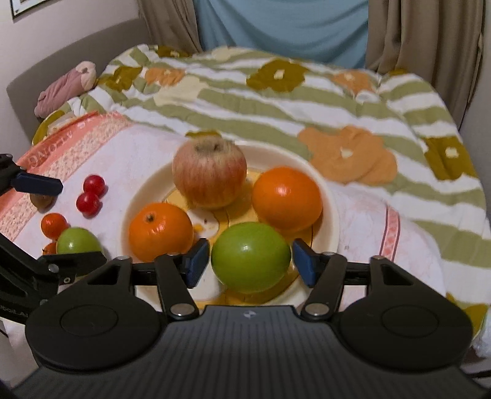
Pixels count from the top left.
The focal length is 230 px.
1. Which side of the green apple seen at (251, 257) needs a block so the pink soft toy can't slide sideways into it, left or right, from the camera's view?
Left.
2. Looking from the camera, where would a wedge on the pink soft toy stop it from drifting sideways into the orange seen at (287, 200), right or left?
Right.
3. Suppose a lens blur is added that grows stronger with distance from the camera. Which of the green apple or the orange seen at (287, 200) would be more blurred?
The orange.
